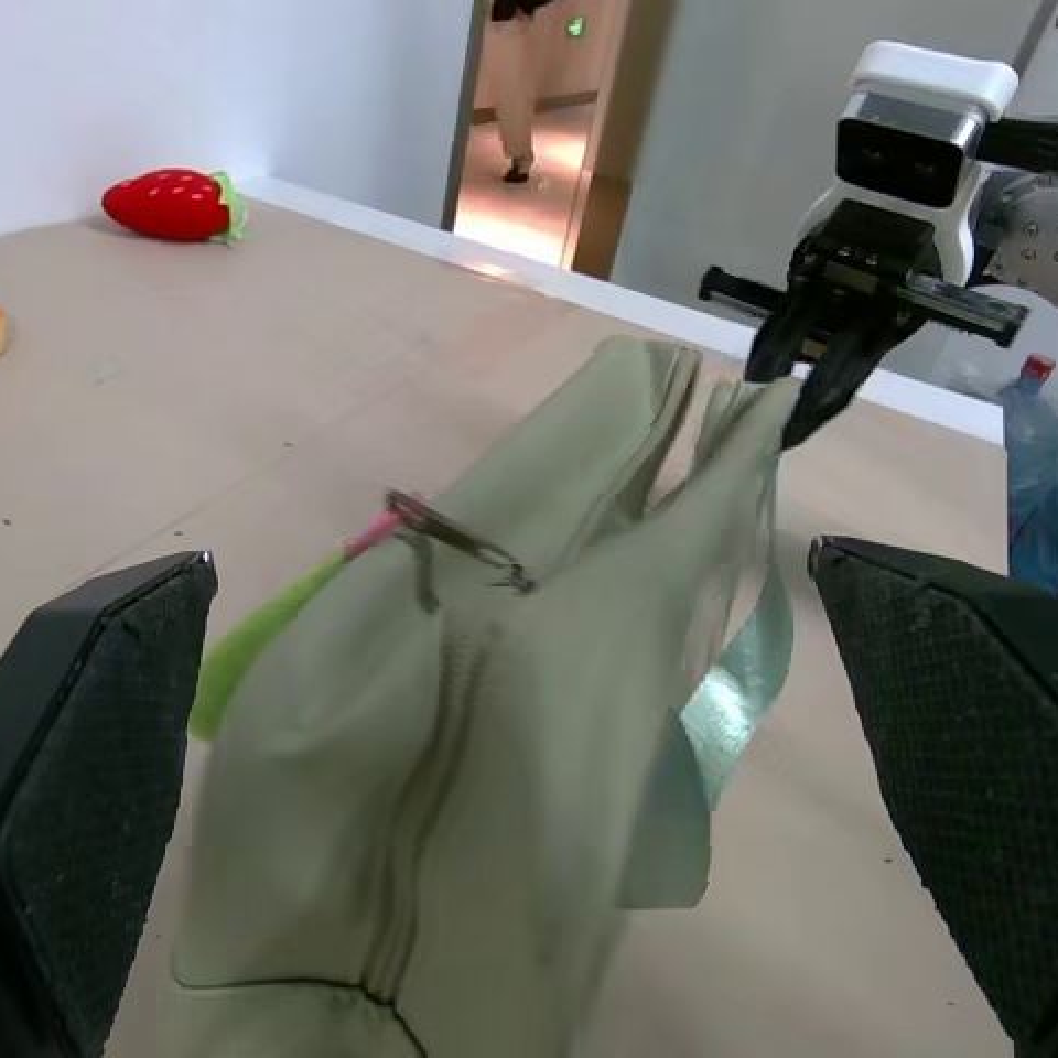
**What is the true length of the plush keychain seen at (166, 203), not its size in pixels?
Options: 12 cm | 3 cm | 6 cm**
12 cm

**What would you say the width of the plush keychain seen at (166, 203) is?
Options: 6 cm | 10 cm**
6 cm

